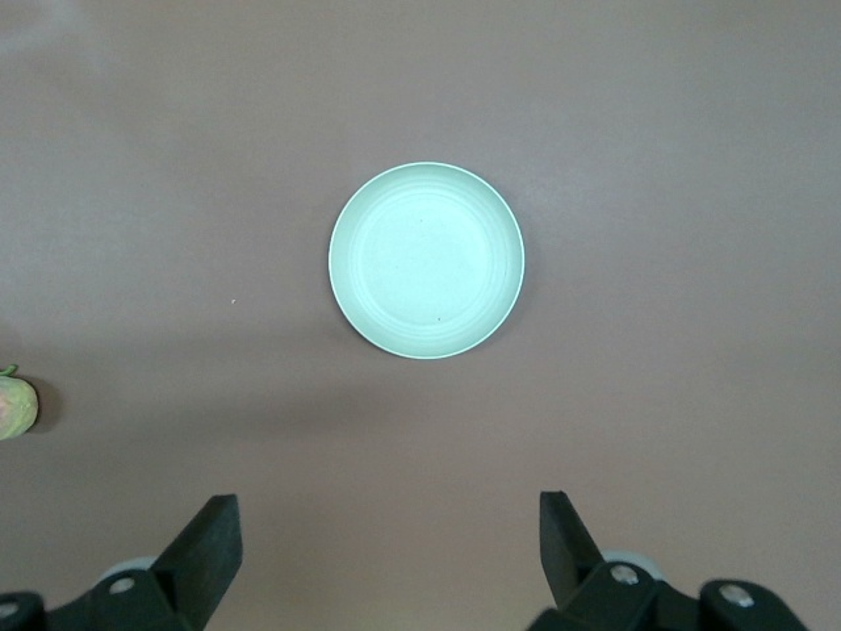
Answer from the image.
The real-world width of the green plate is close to 227 mm.
